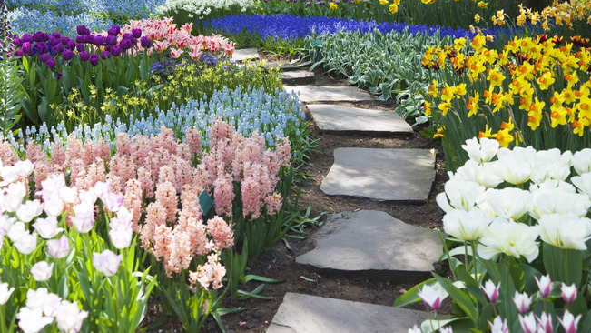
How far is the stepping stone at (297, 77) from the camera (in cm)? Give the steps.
Opposite edges: (280, 78), (314, 76)
True size: about 35.1 cm
Size in the image = sqrt((314 - 280)^2 + (78 - 76)^2) = 34 px
Focal length: about 590 px
Distance = focal length * true size / size in the image = 590 * 35.1 / 34 = 609.1 cm
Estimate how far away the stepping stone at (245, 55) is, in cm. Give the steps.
Opposite edges: (231, 57), (259, 54)
True size: about 32.8 cm
Size in the image = sqrt((259 - 231)^2 + (57 - 54)^2) = 28 px
Distance = focal length * true size / size in the image = 590 * 32.8 / 28 = 691.1 cm
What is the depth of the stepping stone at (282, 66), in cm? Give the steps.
Opposite edges: (267, 65), (301, 67)
True size: about 36.8 cm
Size in the image = sqrt((301 - 267)^2 + (67 - 65)^2) = 34 px
Distance = focal length * true size / size in the image = 590 * 36.8 / 34 = 638.6 cm
